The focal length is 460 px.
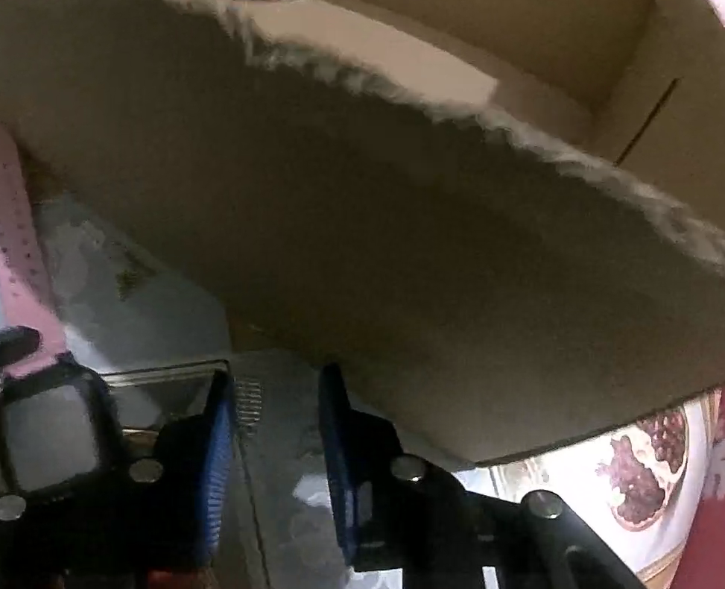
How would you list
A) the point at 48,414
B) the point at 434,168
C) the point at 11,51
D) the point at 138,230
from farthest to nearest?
the point at 138,230
the point at 48,414
the point at 11,51
the point at 434,168

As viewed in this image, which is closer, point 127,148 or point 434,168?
point 434,168

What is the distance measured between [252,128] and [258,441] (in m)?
0.097

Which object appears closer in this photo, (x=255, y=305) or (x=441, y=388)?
(x=441, y=388)

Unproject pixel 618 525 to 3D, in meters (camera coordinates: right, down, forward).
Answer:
(0.097, 0.082, 0.132)

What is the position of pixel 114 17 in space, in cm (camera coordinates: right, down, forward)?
(-3.6, -4.2, 5.2)

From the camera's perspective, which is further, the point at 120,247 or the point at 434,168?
the point at 120,247

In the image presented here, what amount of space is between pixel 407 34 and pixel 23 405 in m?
0.260

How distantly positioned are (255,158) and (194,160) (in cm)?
1.7

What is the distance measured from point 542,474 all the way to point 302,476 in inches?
3.14

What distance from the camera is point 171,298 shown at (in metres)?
0.143

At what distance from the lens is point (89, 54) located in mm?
63

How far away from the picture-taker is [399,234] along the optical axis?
0.065 metres

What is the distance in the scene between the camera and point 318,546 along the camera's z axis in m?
0.118

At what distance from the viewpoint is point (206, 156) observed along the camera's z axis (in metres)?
0.073

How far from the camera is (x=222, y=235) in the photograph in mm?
99

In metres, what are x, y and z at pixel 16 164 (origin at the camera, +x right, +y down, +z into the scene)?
(-0.138, -0.053, 0.141)

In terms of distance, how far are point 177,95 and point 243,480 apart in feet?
0.345

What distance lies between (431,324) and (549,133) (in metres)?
0.181

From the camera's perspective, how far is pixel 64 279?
13.8 cm

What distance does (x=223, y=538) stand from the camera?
114 millimetres

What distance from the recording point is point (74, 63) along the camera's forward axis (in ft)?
0.224

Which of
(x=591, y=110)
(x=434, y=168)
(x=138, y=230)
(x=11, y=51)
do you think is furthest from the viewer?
(x=591, y=110)
